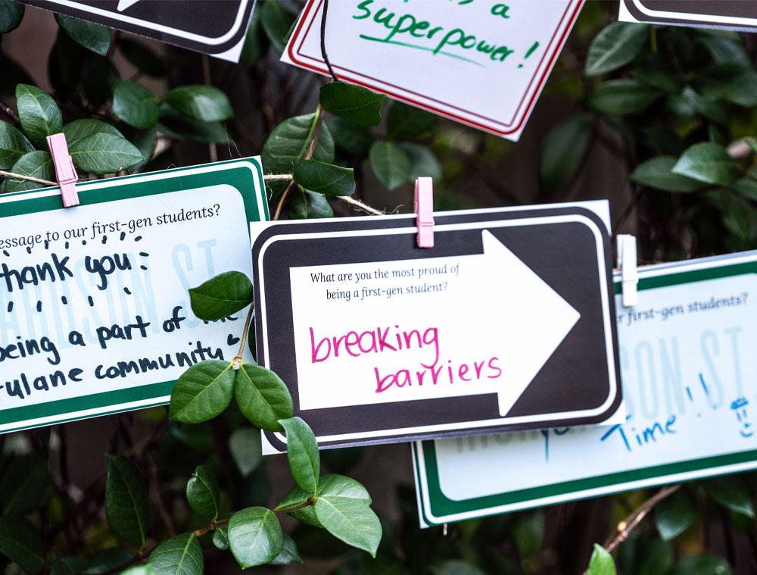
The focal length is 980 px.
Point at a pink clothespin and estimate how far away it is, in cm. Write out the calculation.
Position in the image: (63, 169)
Edge pixels: (55, 134), (73, 206)
Size in pixels = √((73 − 55)² + (206 − 134)²) = 74 px
Physical size ≈ 3.5 cm
Depth = focal length × physical size / size in pixels = 980 × 3.5 / 74 = 46.4 cm
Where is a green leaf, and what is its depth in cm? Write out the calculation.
Position in the image: (126, 500)
Edge pixels: (117, 455), (135, 545)
Size in pixels = √((135 − 117)² + (545 − 455)²) = 92 px
Physical size ≈ 4.6 cm
Depth = focal length × physical size / size in pixels = 980 × 4.6 / 92 = 49.0 cm
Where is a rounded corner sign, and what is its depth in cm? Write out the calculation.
Position in the image: (440, 323)
Edge pixels: (259, 323), (613, 323)
Size in pixels = 613 − 259 = 354 px
Physical size ≈ 17.7 cm
Depth = focal length × physical size / size in pixels = 980 × 17.7 / 354 = 49.0 cm
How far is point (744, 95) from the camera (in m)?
0.582
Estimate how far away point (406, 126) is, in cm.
56.6
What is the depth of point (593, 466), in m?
0.527
